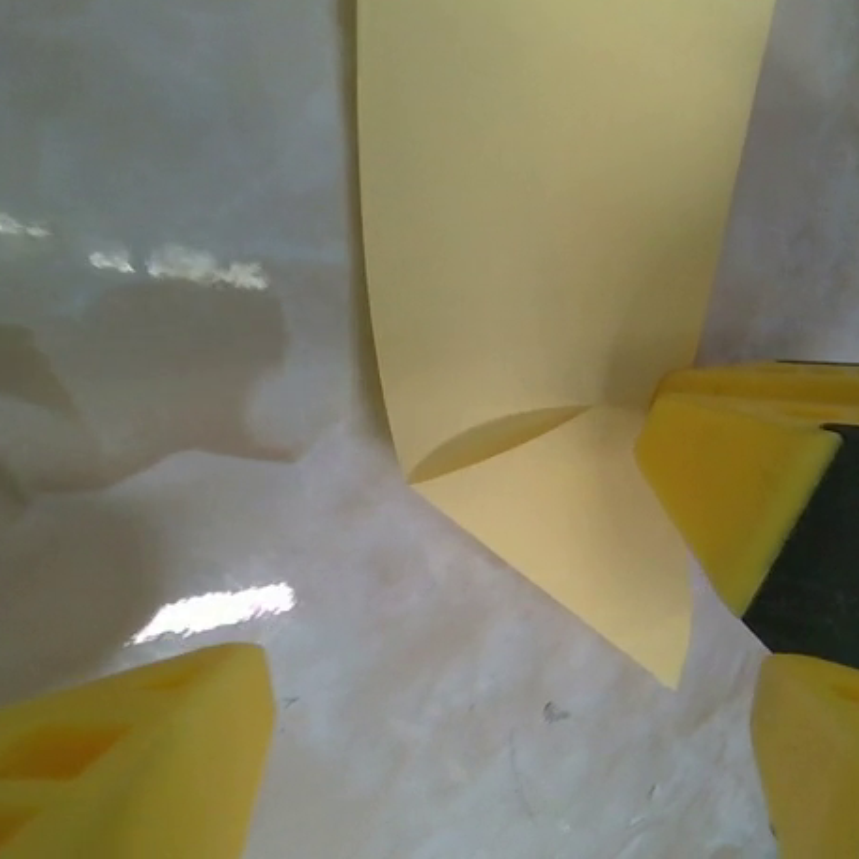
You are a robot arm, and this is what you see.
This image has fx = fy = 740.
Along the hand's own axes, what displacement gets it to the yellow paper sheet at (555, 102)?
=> right by 0.7 cm, then up by 6.4 cm, then forward by 7.1 cm
